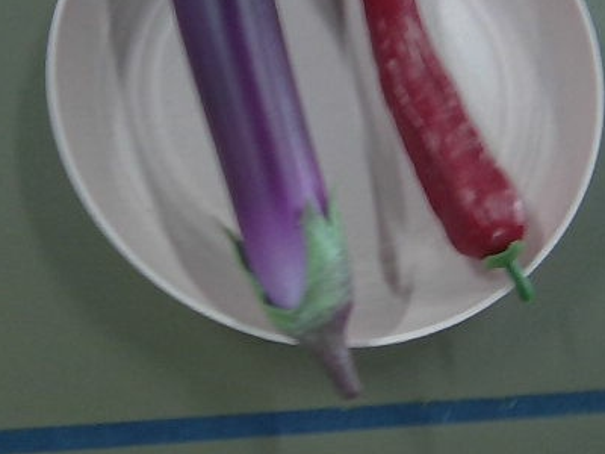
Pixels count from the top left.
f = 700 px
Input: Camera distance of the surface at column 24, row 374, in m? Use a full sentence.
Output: The surface at column 24, row 374 is at a depth of 0.291 m.
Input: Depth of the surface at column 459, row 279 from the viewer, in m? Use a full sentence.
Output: The surface at column 459, row 279 sits 0.291 m from the camera.
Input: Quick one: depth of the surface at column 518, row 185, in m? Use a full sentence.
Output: From where the picture was taken, the surface at column 518, row 185 is about 0.308 m away.
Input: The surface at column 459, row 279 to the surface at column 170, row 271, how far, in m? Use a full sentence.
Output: distance from the surface at column 459, row 279 to the surface at column 170, row 271 is roughly 0.117 m
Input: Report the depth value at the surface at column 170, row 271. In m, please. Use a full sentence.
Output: The picture puts the surface at column 170, row 271 at a depth of 0.275 m.
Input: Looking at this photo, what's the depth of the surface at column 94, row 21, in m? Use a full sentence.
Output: The picture puts the surface at column 94, row 21 at a depth of 0.292 m.
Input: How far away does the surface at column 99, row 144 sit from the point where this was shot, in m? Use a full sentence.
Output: The camera is separated from the surface at column 99, row 144 by 0.285 m.
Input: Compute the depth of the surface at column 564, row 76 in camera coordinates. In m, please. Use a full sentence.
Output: Along the camera's viewing axis, the surface at column 564, row 76 is 0.316 m out.
